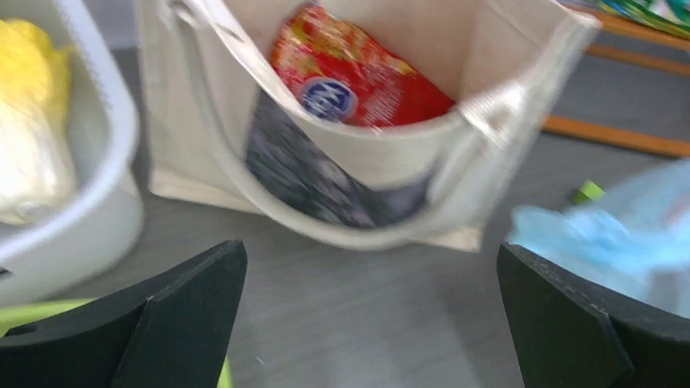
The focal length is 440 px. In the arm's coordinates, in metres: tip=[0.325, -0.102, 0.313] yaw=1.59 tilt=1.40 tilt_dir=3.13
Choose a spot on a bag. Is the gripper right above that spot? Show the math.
Bag: at (489, 37)
Where the gripper would land: (318, 374)
Error right in the image ≈ 0.095 m
Error up in the image ≈ 0.190 m
Image right, in the arm's axes = (cos(yaw), sin(yaw)) = (cos(1.59), sin(1.59)) = (-0.019, 1.000)
Image up, in the arm's axes = (-sin(yaw), cos(yaw)) = (-1.000, -0.019)
Move = error right × image right + error up × image up = 0.095 × (-0.019, 1.000) + 0.190 × (-1.000, -0.019) = (-0.192, 0.091) m
Goal = tip + move = (0.325, -0.102) + (-0.192, 0.091) = (0.133, -0.011) m
Distance to move = √((-0.192)² + 0.091²) = 0.212 m
Lined up (within 0.02 m)? 0.212 ≥ 0.02, so no
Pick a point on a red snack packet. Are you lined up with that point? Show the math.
Red snack packet: at (355, 85)
Where the gripper would land: (318, 374)
Error right in the image ≈ 0.019 m
Error up in the image ≈ 0.289 m
Image right, in the arm's axes = (cos(yaw), sin(yaw)) = (cos(1.59), sin(1.59)) = (-0.019, 1.000)
Image up, in the arm's axes = (-sin(yaw), cos(yaw)) = (-1.000, -0.019)
Move = error right × image right + error up × image up = 0.019 × (-0.019, 1.000) + 0.289 × (-1.000, -0.019) = (-0.289, 0.014) m
Goal = tip + move = (0.325, -0.102) + (-0.289, 0.014) = (0.036, -0.088) m
Distance to move = √((-0.289)² + 0.014²) = 0.289 m
Lined up (within 0.02 m)? 0.289 ≥ 0.02, so no
